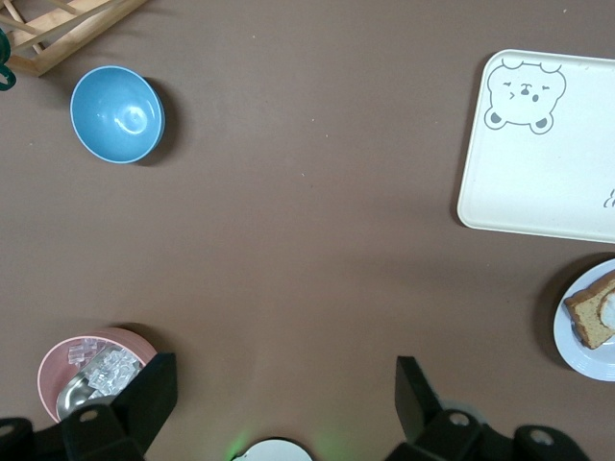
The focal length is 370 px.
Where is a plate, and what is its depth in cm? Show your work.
Location: (539, 178)
Opposite edges: (534, 235), (553, 54)
Size in pixels = sqrt((553 - 534)^2 + (235 - 54)^2) = 182 px
Actual size ≈ 27.1 cm
Depth = focal length * actual size / size in pixels = 370 * 27.1 / 182 = 55.1 cm
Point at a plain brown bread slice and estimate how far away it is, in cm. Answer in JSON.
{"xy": [583, 303], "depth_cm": 57.2}
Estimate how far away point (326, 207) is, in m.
0.606
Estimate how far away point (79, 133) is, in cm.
54.3
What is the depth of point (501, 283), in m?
0.623
